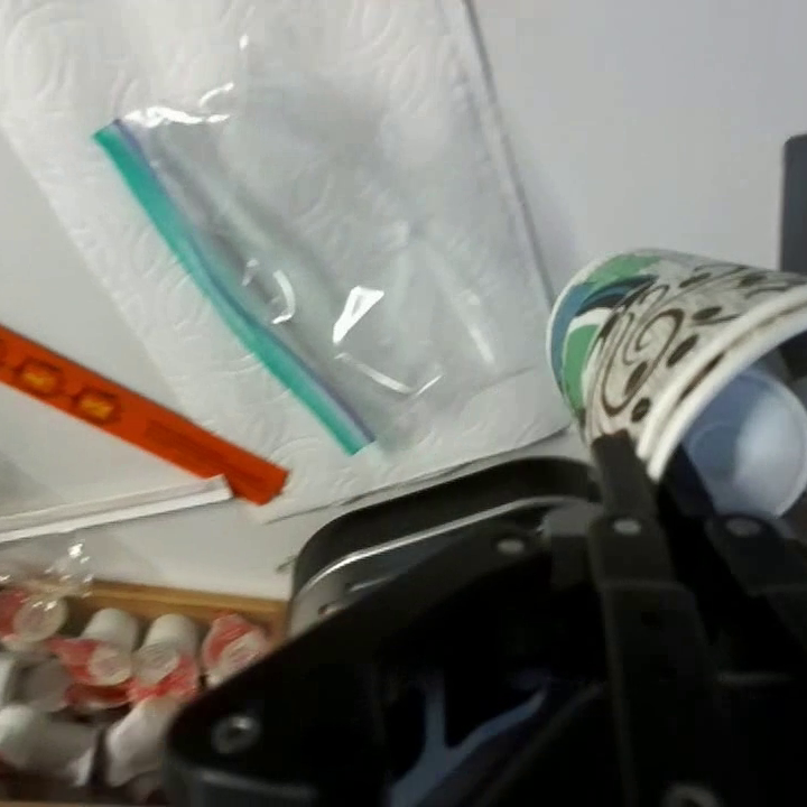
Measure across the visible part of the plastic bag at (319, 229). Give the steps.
Actual size ≈ 18.1 cm
Endpoints: (221, 86), (446, 414)
Size in pixels = √((446 − 221)² + (414 − 86)²) = 398 px
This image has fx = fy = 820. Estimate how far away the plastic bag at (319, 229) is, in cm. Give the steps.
Distance from the camera = focal length × actual size / size in pixels = 820 × 18.1 / 398 = 37.3 cm
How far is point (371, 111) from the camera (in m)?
0.335
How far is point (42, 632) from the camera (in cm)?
43.6
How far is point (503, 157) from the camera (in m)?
0.354
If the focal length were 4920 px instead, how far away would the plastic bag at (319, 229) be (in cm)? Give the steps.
Distance from the camera = focal length × actual size / size in pixels = 4920 × 18.1 / 398 = 223.7 cm
